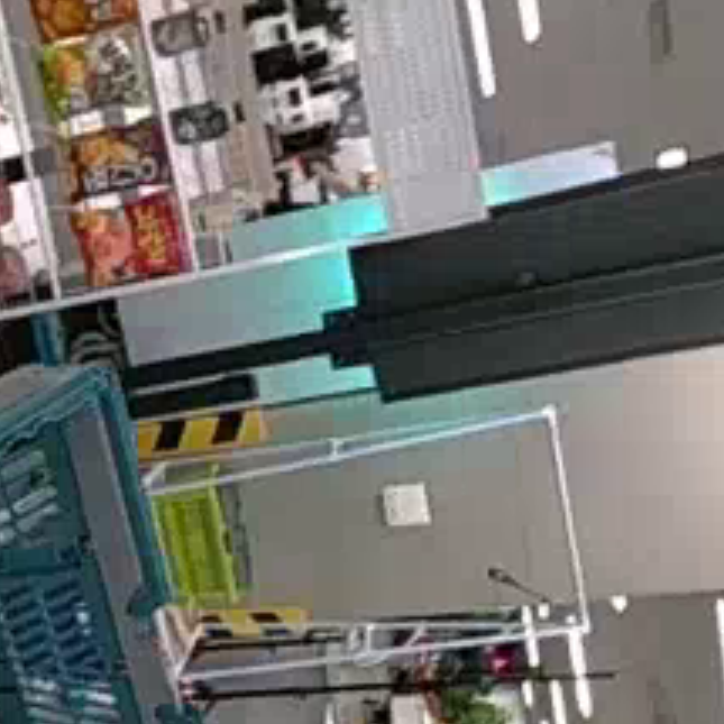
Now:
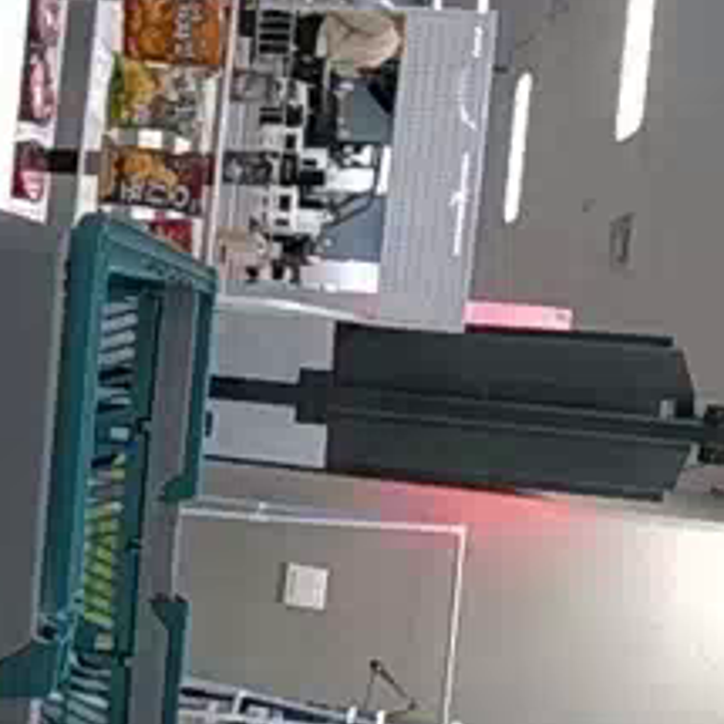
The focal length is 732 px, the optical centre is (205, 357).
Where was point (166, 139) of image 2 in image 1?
[112, 115]
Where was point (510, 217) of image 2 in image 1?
[531, 36]
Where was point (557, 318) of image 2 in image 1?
[598, 156]
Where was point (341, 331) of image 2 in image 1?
[356, 259]
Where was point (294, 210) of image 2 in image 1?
[307, 101]
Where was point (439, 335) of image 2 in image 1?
[461, 230]
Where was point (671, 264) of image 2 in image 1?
[723, 39]
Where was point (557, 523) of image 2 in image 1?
[654, 374]
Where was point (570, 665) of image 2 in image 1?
[706, 514]
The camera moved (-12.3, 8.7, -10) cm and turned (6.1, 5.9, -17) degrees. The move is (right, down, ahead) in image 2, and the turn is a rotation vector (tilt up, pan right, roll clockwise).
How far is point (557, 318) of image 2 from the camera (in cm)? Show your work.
Match in image 1: (598, 156)
Lens distortion: small
With the camera's turn undone = (598, 156) rotated by (-6.1, -5.9, 17) degrees = (529, 349)
Disparity in y = 349 − 318 = 31 px
Pixels from centre = 349 − 357 = -8 px
Depth = (focal length × move down − pixels from centre × move ahead) / disparity = (732 × 8.7 − (-8) × (-10)) / 31 = (6368.4 − 80) / 31 = 6288.4 / 31 = 202.9 cm
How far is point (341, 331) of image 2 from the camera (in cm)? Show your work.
Match in image 1: (356, 259)
Lens distortion: small
With the camera's turn undone = (356, 259) rotated by (-6.1, -5.9, 17) degrees = (289, 374)
Disparity in x = 289 − 341 = -52 px
Pixels from centre = 289 − 205 = 84 px
Depth = (focal length × move right − pixels from centre × move ahead) / disparity = (732 × (-12.3) − 84 × (-10)) / (-52) = (-9003.6 − (-840)) / (-52) = -8163.6 / (-52) = 157.0 cm
